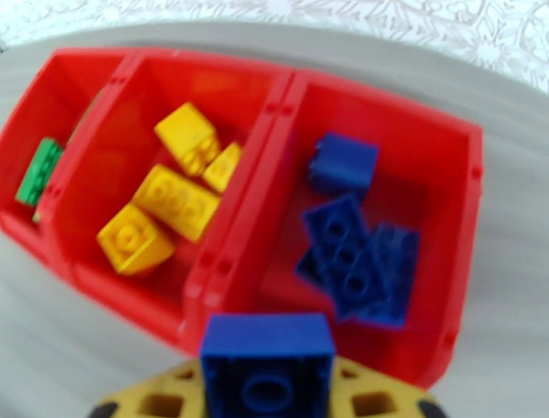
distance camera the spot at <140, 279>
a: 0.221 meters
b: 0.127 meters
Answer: a
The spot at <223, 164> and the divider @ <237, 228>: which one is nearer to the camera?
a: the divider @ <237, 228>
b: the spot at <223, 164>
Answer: a
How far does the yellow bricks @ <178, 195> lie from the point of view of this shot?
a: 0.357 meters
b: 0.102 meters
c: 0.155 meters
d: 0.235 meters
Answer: d
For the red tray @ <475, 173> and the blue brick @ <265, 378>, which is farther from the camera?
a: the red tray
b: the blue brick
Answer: a
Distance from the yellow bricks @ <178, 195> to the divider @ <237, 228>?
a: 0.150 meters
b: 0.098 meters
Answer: b
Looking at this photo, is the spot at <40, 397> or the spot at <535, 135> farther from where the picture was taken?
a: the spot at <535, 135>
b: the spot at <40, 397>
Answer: a
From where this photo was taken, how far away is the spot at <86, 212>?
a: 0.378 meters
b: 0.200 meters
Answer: b
